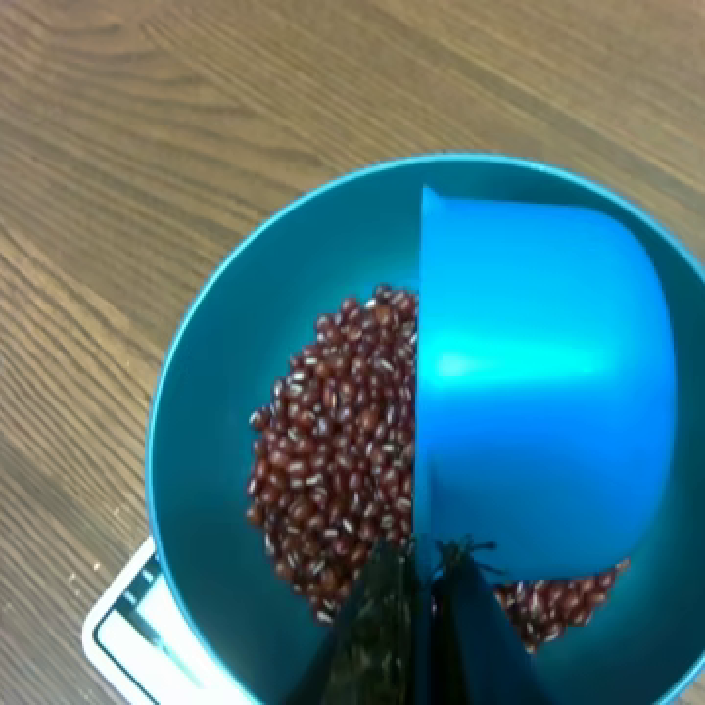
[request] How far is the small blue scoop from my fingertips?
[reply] Distance from the fingertips to the small blue scoop: 4 cm.
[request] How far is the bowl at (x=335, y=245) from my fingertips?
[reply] Distance from the fingertips to the bowl at (x=335, y=245): 14 cm.
